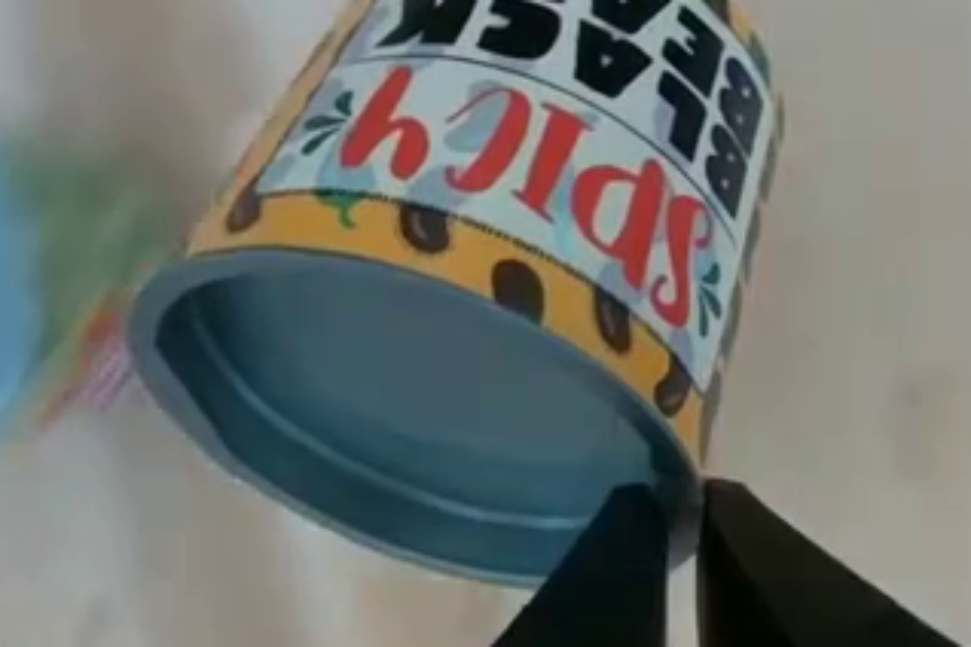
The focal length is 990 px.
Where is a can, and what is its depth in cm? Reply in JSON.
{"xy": [398, 398], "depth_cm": 11.9}
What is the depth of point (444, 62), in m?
0.10
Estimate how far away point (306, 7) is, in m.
0.21
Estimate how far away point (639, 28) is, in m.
0.10
